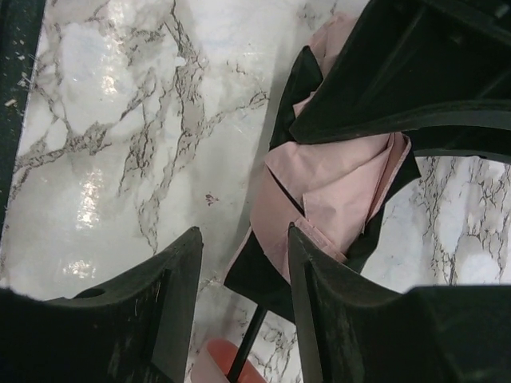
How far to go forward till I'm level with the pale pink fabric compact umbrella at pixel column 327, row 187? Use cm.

1.7 centimetres.

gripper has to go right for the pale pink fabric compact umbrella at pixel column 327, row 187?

Yes.

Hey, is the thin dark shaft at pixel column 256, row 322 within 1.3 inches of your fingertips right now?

No.

